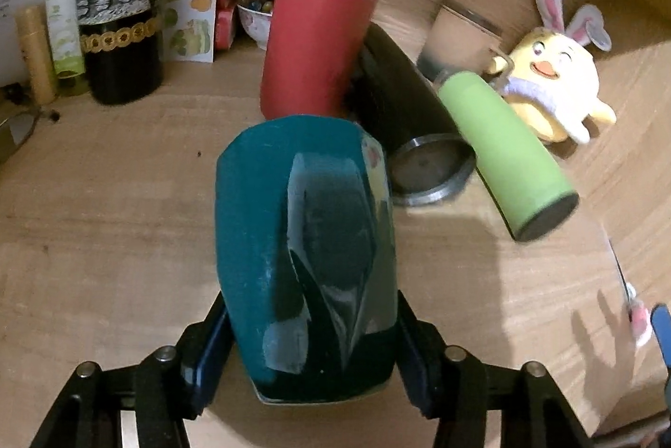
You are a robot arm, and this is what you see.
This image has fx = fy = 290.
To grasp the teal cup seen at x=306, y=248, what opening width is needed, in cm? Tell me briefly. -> Width-wise, the teal cup seen at x=306, y=248 comes in at 5.8 cm.
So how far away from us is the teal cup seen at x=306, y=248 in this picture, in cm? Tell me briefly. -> Looking through the camera, the teal cup seen at x=306, y=248 is about 7.9 cm away.
